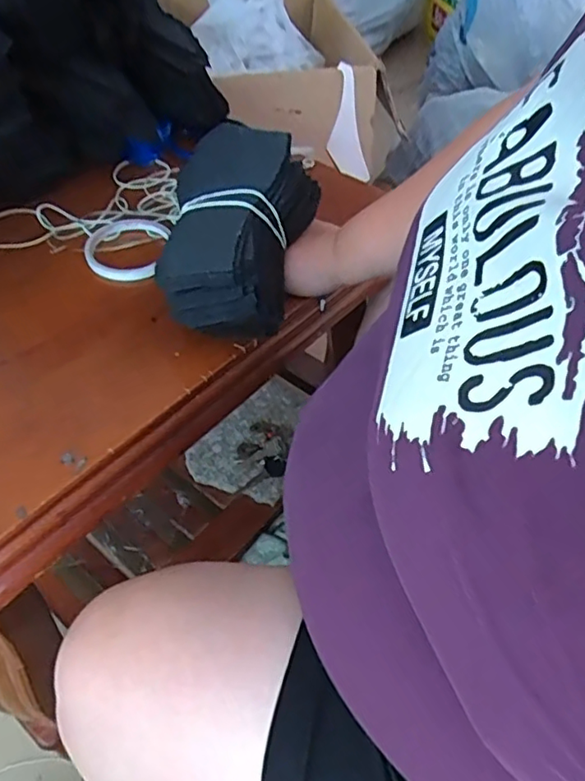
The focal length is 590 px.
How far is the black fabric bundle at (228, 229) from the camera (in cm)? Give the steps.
Opposite edges: (264, 130), (212, 335)
True size: about 18.5 cm
Size in the image = sqrt((264 - 212)^2 + (335 - 130)^2) = 211 px
Depth = focal length * true size / size in the image = 590 * 18.5 / 211 = 51.7 cm
